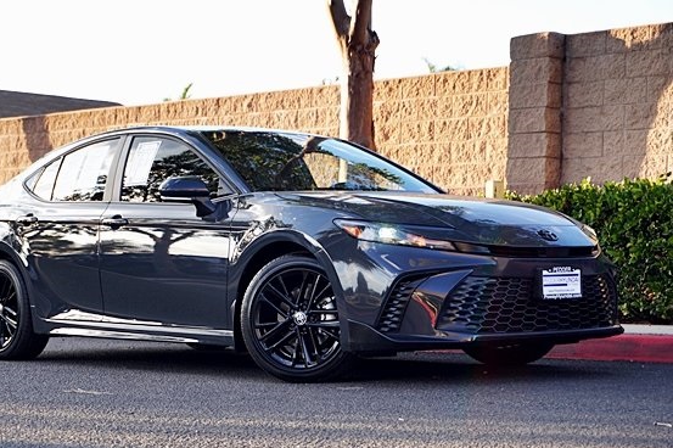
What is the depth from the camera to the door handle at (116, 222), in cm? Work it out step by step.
Edges: (103, 225), (126, 218)
Physical size parallel to the image plane ≈ 14.3 cm
Size in pixels = √((126 - 103)² + (225 - 218)²) = 24 px
Focal length ≈ 1450 px
Distance from the camera = focal length × physical size / size in pixels = 1450 × 14.3 / 24 = 864.0 cm
